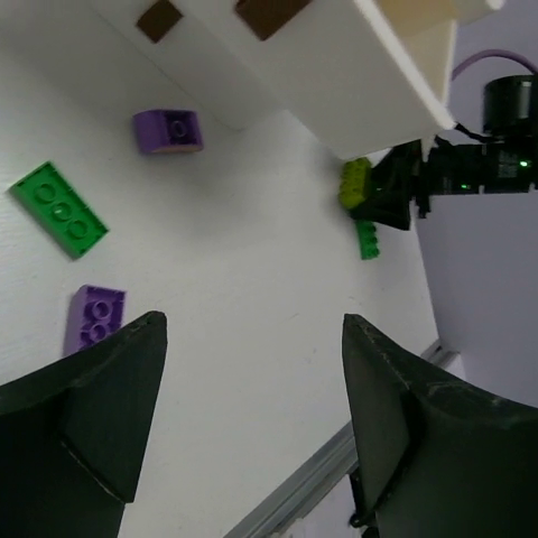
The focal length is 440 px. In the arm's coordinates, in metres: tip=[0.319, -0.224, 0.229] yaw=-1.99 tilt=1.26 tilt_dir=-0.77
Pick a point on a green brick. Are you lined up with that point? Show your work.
Green brick: at (44, 191)
Where the gripper would land, going straight down: (25, 344)
Offset right in the picture ≈ -0.005 m (as if seen from straight overhead; perspective puts the point's pixel right of the landing spot)
Offset up in the picture ≈ 0.104 m
Picture right, in the arm's axes = (cos(yaw), sin(yaw)) = (cos(-1.99), sin(-1.99)) = (-0.407, -0.913)
Picture up, in the arm's axes = (-sin(yaw), cos(yaw)) = (0.913, -0.407)
Move = offset right × picture right + offset up × picture up = -0.005 × (-0.407, -0.913) + 0.104 × (0.913, -0.407) = (0.097, -0.038) m
New position = tip + move = (0.319, -0.224) + (0.097, -0.038) = (0.416, -0.262) m
Length of the move = √(0.097² + (-0.038)²) = 0.104 m
Lined up (within 0.02 m)? 0.104 ≥ 0.02, so no
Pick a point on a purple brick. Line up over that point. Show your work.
Purple brick: at (163, 131)
Where the gripper would land, going straight down: (25, 344)
Offset right in the picture ≈ 0.074 m
Offset up in the picture ≈ 0.176 m
Picture right, in the arm's axes = (cos(yaw), sin(yaw)) = (cos(-1.99), sin(-1.99)) = (-0.407, -0.913)
Picture up, in the arm's axes = (-sin(yaw), cos(yaw)) = (0.913, -0.407)
Move = offset right × picture right + offset up × picture up = 0.074 × (-0.407, -0.913) + 0.176 × (0.913, -0.407) = (0.131, -0.139) m
New position = tip + move = (0.319, -0.224) + (0.131, -0.139) = (0.450, -0.363) m
Length of the move = √(0.131² + (-0.139)²) = 0.191 m
Lined up before moving (within 0.02 m)? 0.191 ≥ 0.02, so no
